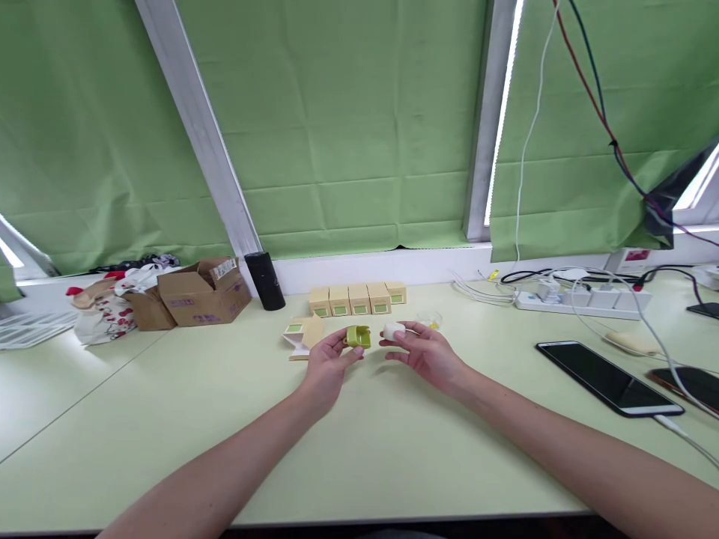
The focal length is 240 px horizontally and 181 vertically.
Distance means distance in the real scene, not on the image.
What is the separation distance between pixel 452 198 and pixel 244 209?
0.657 metres

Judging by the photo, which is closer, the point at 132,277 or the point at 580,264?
the point at 132,277

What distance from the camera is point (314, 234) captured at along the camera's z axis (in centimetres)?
80.9

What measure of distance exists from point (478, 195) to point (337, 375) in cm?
76.5

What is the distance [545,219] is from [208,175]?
40.40 inches

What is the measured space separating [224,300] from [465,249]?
0.761 m

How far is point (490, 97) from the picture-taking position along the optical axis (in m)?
0.605

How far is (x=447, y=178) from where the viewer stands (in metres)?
0.747

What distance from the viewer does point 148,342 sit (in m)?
0.587

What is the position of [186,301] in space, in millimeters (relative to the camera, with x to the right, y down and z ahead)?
(-445, 109, 591)

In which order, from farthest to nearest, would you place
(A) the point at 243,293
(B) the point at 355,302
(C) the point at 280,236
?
(C) the point at 280,236 > (A) the point at 243,293 > (B) the point at 355,302

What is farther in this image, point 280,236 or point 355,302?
point 280,236

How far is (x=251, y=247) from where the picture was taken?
76.5 centimetres

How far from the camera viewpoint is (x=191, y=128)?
0.587 meters

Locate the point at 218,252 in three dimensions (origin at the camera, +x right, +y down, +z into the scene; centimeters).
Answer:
(-50.6, -7.8, 82.4)

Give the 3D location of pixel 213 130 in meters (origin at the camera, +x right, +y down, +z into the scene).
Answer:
(-0.383, -0.484, 0.598)

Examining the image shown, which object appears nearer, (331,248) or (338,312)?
(338,312)

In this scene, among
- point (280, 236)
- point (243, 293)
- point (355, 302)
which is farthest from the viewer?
point (280, 236)

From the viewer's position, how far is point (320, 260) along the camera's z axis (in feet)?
2.577

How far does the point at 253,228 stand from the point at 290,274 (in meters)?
0.230

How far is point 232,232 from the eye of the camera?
0.738 metres

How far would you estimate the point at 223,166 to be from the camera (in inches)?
25.41

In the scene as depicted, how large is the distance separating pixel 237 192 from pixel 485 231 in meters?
0.796
